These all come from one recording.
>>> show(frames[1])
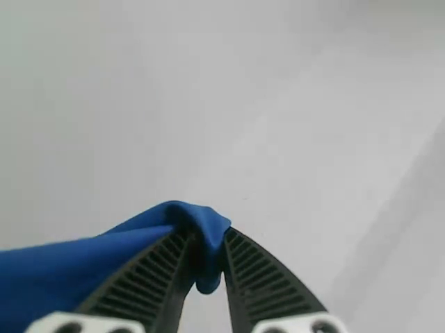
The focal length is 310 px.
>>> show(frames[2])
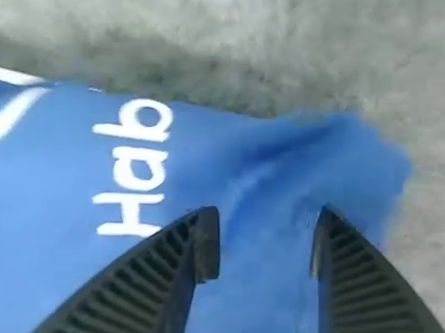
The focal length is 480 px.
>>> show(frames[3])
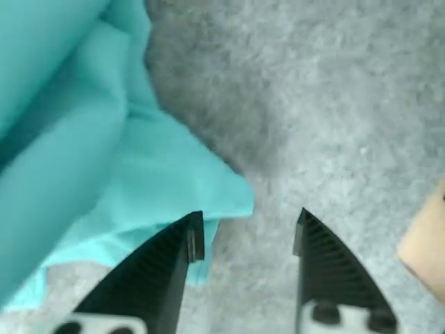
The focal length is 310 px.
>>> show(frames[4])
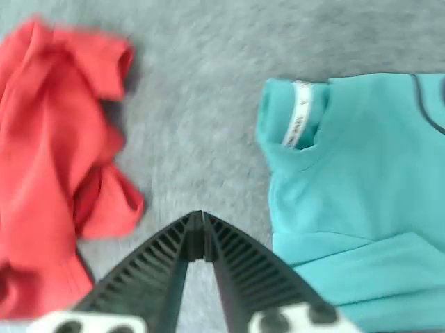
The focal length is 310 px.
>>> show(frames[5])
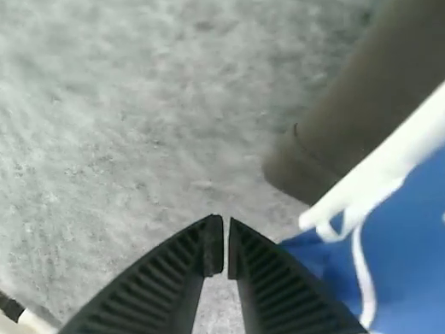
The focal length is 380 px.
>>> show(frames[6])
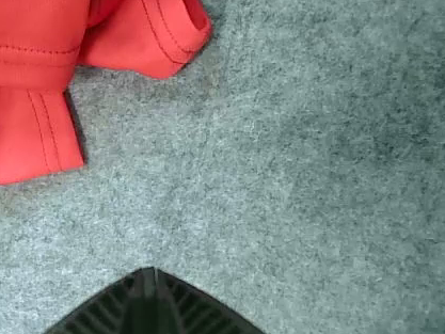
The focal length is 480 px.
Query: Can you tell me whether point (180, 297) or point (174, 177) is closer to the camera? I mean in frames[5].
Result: point (180, 297)
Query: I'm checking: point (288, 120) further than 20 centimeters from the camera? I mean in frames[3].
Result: no
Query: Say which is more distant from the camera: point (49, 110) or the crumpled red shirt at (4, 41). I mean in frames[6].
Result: point (49, 110)
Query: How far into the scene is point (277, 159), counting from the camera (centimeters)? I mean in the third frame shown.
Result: about 13.9 centimeters
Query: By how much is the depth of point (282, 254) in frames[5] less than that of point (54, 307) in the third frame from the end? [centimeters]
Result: 14.9 centimeters
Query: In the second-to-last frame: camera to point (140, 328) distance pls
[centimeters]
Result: about 8.6 centimeters
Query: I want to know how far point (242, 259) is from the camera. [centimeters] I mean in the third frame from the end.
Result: about 10.1 centimeters
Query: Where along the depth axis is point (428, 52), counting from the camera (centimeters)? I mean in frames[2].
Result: about 15.6 centimeters
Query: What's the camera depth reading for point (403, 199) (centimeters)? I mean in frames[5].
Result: about 9.0 centimeters
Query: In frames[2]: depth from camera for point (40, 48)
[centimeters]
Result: about 16.1 centimeters
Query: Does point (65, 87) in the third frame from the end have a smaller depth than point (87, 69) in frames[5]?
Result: no
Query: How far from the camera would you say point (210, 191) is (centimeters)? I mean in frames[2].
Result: about 15.4 centimeters
